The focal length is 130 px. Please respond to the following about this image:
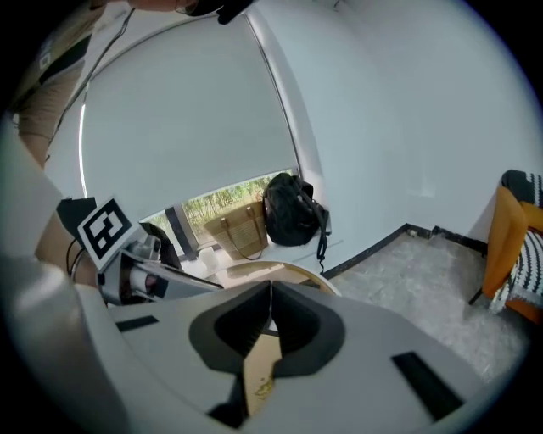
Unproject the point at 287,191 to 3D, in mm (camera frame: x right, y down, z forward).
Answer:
(57, -97, 484)

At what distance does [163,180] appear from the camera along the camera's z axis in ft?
1.907

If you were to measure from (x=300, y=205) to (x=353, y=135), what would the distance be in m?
0.550

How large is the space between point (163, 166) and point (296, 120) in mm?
793

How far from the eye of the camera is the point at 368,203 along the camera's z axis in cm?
69.6

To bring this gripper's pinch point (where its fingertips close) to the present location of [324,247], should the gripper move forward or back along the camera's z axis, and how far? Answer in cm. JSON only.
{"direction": "forward", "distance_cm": 48.0}

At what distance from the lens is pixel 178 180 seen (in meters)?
0.602

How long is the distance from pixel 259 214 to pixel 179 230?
53.5cm

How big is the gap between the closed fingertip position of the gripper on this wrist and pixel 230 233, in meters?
0.524

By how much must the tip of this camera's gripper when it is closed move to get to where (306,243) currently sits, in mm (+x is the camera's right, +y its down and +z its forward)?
(182, 86, 525)

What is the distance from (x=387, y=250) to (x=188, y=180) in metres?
1.434

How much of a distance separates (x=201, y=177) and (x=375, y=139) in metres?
1.078

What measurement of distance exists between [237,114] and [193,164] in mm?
376

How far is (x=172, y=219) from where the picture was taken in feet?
2.207

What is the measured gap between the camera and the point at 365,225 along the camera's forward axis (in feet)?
2.379

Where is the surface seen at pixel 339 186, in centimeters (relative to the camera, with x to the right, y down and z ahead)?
(35.8, -16.2, 62.5)

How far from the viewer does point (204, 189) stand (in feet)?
2.115

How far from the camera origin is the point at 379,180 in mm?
680

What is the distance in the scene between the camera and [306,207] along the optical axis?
50.0cm

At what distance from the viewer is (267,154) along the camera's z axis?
0.685 metres

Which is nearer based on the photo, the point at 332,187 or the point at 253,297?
the point at 253,297

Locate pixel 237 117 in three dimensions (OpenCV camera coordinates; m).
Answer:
(-0.199, -0.561, 0.605)

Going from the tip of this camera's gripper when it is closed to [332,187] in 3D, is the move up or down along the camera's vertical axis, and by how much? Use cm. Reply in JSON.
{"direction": "up", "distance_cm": 20.1}

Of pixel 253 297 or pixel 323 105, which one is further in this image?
pixel 323 105
